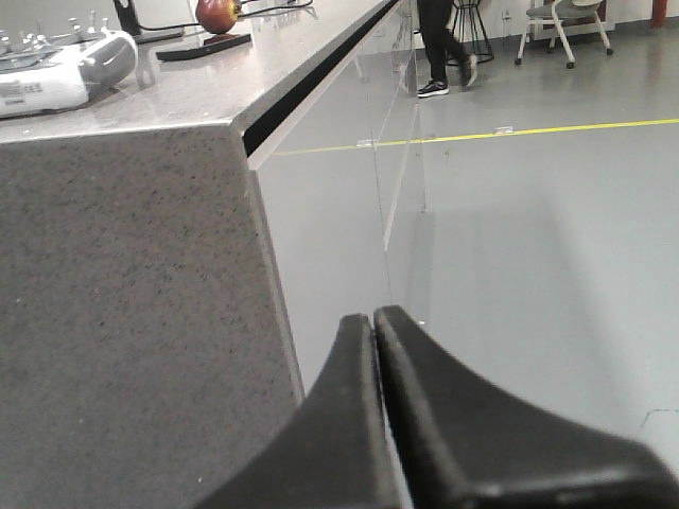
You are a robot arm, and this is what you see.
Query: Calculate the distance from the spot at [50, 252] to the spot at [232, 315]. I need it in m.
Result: 0.157
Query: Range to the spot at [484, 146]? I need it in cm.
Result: 276.6
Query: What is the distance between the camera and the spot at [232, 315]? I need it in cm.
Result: 42.8
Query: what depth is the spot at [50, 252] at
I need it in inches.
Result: 16.8
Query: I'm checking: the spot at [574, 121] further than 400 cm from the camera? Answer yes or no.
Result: No.
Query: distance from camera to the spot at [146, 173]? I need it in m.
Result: 0.381
